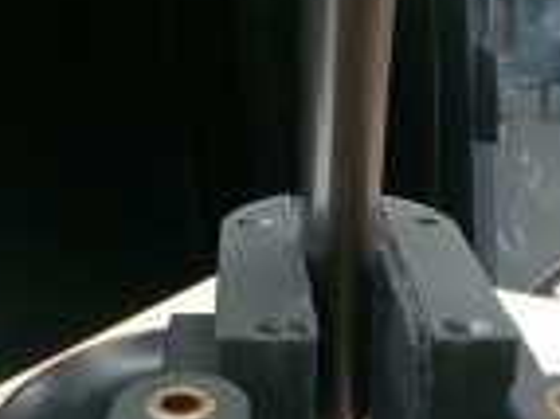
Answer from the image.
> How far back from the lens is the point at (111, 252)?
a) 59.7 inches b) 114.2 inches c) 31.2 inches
a
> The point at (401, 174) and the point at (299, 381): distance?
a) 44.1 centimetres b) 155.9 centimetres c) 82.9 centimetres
b
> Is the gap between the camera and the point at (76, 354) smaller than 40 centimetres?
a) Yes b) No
b
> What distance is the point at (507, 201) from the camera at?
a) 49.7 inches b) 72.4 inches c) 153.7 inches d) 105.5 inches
b
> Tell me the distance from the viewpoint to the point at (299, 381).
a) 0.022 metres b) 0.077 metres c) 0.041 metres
b
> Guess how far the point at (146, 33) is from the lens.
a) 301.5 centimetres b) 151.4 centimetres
b
